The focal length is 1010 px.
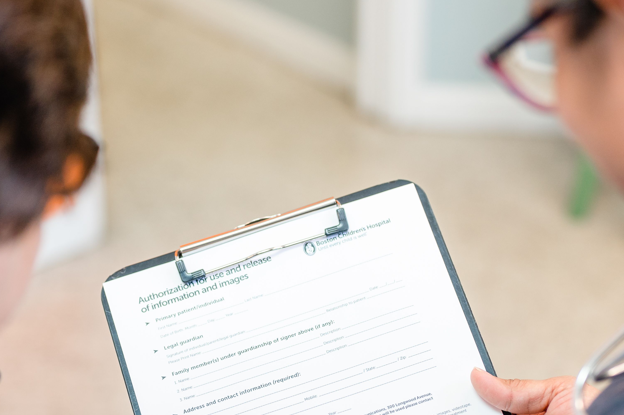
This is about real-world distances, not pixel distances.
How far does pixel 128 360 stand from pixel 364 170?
1805 mm

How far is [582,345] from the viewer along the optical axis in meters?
2.04

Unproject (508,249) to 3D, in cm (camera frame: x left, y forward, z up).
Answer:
(-45, 232, -10)

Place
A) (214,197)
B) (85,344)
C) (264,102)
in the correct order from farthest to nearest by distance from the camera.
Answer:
(264,102)
(214,197)
(85,344)

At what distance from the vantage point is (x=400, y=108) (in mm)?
2808

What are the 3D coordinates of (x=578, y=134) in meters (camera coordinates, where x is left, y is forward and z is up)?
(-0.16, 0.61, 0.04)

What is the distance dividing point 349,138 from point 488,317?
0.82m

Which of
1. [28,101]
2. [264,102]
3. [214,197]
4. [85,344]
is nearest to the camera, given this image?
[28,101]

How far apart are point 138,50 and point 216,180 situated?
2.83ft

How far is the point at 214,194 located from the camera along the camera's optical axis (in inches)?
99.5

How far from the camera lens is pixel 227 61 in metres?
3.20

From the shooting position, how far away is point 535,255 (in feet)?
7.54

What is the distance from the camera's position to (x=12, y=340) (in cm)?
208

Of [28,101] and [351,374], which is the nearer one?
[28,101]

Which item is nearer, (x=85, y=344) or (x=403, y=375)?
(x=403, y=375)

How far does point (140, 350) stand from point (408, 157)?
1.88 metres

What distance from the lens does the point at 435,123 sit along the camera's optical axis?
2812 millimetres

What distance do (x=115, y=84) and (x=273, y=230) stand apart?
7.57 ft

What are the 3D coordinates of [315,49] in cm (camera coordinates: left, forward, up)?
(-1, 307, 47)

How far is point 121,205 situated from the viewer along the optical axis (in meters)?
2.48

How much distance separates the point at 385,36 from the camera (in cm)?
276

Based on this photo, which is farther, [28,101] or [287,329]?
[287,329]

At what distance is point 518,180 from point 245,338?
5.96ft
